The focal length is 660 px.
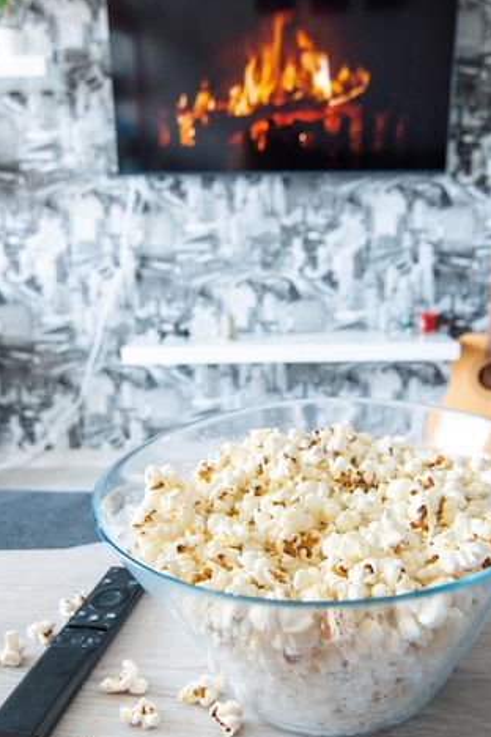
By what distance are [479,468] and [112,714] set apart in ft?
1.23

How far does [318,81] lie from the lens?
2.15 m

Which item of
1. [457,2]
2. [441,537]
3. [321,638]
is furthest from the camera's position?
[457,2]

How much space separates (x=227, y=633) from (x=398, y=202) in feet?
6.82

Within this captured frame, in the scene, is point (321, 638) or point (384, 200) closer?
point (321, 638)

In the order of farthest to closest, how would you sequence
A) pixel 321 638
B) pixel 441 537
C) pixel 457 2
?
pixel 457 2, pixel 441 537, pixel 321 638

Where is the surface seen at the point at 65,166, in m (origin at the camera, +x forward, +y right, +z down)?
(2.34, -0.63, -0.71)

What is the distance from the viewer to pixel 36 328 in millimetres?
2480

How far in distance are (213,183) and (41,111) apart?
63cm

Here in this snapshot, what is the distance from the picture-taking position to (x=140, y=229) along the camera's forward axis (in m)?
2.37

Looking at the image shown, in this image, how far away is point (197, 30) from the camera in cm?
214

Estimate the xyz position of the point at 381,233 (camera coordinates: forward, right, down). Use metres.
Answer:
(2.33, 0.48, -0.48)

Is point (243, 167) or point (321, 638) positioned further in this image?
point (243, 167)

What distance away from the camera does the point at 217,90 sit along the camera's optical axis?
2.19 metres

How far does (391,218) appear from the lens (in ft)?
7.58

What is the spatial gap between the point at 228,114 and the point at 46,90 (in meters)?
0.63

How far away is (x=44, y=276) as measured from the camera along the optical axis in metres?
2.43

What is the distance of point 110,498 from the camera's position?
0.58 meters

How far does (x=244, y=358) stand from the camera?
85.2 inches

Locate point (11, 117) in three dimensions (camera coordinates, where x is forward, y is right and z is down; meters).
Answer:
(2.31, -0.80, -0.86)

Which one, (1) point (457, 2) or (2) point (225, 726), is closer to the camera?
(2) point (225, 726)

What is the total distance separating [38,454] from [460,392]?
157cm

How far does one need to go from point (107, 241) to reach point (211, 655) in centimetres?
207
